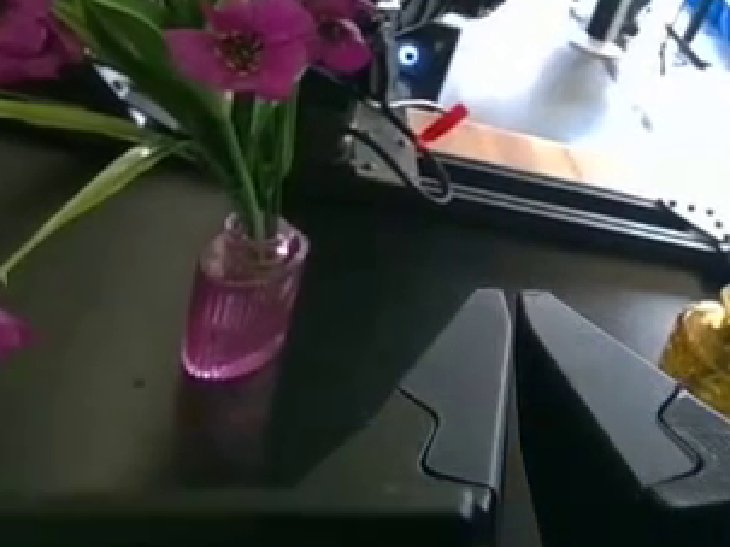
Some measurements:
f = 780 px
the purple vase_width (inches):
2.2
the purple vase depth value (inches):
15.4
